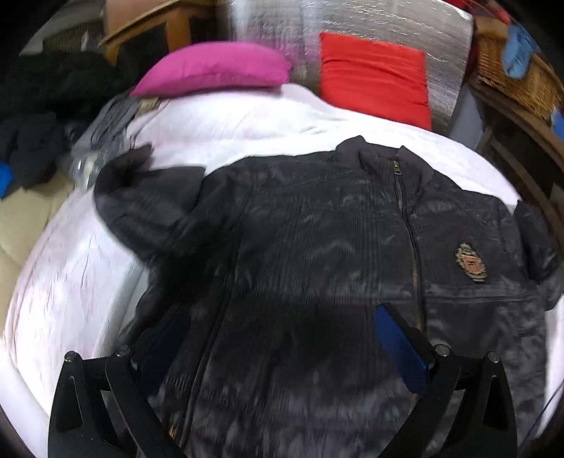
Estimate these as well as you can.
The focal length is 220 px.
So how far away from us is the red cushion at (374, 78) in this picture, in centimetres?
about 51.5 centimetres
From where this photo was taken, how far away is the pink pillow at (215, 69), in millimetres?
about 349 millimetres
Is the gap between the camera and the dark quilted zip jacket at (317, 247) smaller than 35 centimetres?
yes
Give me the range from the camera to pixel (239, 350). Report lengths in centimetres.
about 14.8 centimetres
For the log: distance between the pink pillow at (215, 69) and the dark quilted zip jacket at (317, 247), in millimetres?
about 445 millimetres
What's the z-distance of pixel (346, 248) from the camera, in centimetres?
about 20.5 centimetres
